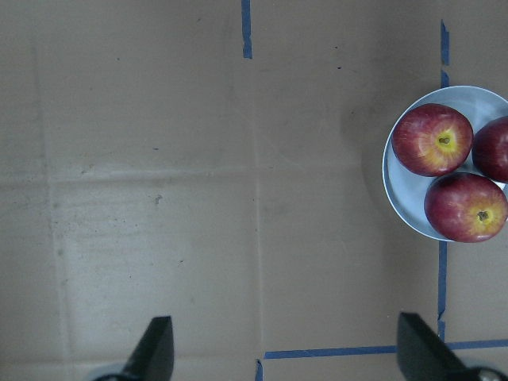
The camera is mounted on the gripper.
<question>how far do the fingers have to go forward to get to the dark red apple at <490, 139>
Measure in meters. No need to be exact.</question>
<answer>Roughly 0.25 meters ahead of the tips.</answer>
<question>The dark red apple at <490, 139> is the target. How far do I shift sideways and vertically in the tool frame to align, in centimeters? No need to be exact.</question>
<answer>The gripper should go 24 centimeters to the right and 9 centimeters up.</answer>
